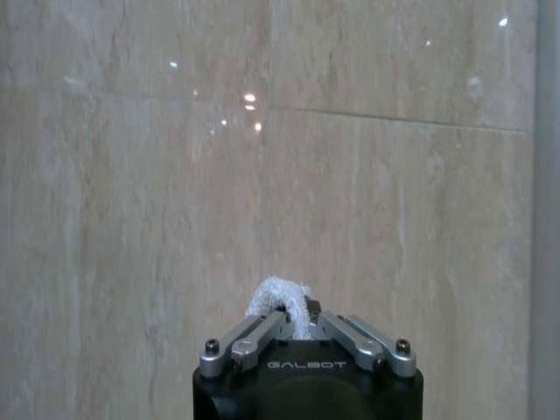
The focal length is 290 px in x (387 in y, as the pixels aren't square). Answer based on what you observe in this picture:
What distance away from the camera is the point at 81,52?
0.260 metres

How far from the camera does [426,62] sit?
27.1 cm

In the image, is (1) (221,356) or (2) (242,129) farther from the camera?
(2) (242,129)

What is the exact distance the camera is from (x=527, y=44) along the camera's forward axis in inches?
10.83

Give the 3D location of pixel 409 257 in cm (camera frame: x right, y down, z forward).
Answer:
(11.8, 2.8, 26.6)

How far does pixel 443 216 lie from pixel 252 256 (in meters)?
0.181

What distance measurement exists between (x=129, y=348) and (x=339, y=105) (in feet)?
0.833

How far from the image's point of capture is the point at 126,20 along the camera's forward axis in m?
0.262

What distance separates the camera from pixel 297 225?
26.2 centimetres

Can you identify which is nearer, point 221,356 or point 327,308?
point 221,356

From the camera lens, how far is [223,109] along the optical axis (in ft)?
0.863

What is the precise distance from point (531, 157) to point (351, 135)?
0.176m

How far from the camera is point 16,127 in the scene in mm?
256

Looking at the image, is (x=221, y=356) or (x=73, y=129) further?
(x=73, y=129)

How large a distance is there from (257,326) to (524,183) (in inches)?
10.99

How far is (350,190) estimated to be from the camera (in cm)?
26.5

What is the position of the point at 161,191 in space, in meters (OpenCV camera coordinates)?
(-0.110, -0.018, 0.259)

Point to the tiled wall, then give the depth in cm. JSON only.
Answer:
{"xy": [262, 157], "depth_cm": 26.3}
